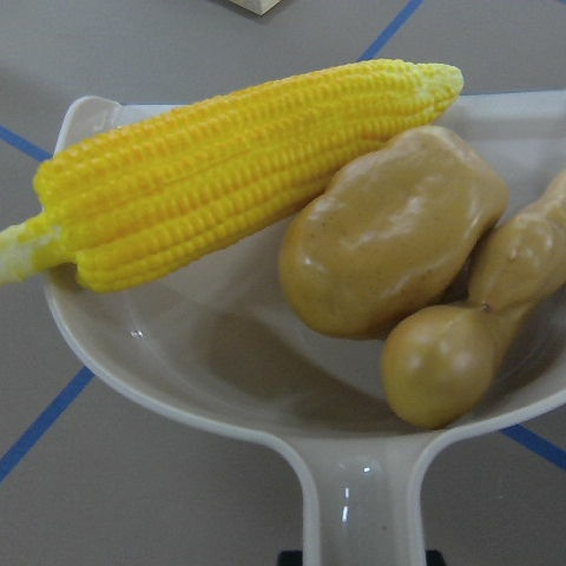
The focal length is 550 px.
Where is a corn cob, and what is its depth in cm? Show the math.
Pixel: (164, 189)
Edges: (183, 106), (228, 244)
Size in pixels = sqrt((228 - 183)^2 + (244 - 106)^2) = 145 px
Actual size ≈ 4.9 cm
Distance = focal length * actual size / size in pixels = 550 * 4.9 / 145 = 18.6 cm
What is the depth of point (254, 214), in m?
0.19
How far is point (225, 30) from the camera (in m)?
0.49
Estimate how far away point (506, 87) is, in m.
0.45
